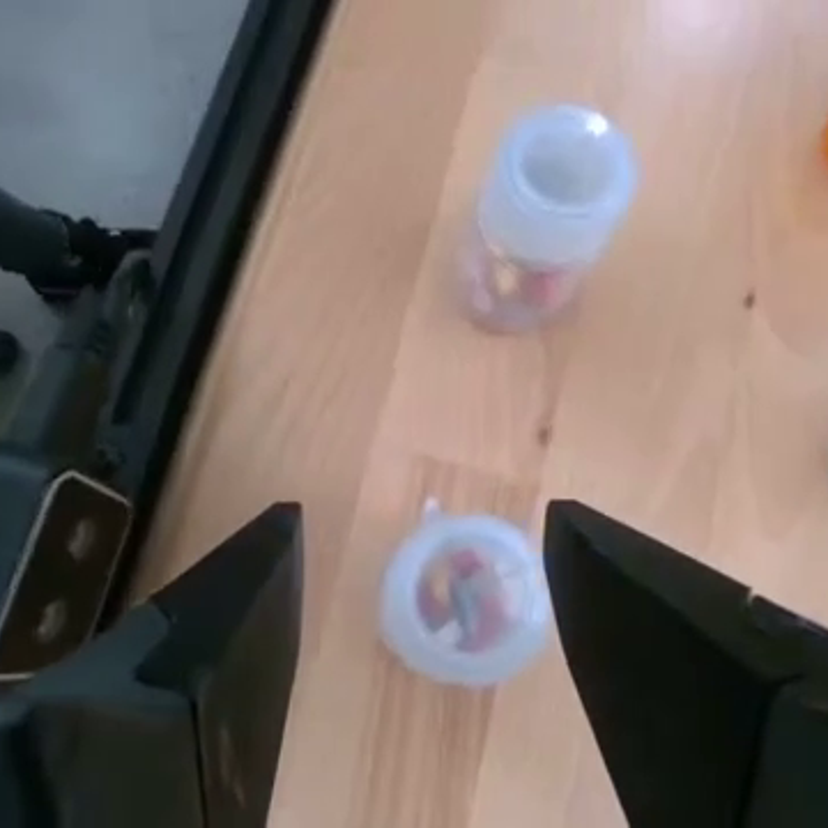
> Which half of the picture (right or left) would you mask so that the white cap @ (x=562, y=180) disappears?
Right.
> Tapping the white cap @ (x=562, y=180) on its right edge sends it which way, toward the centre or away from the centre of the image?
Toward the centre.
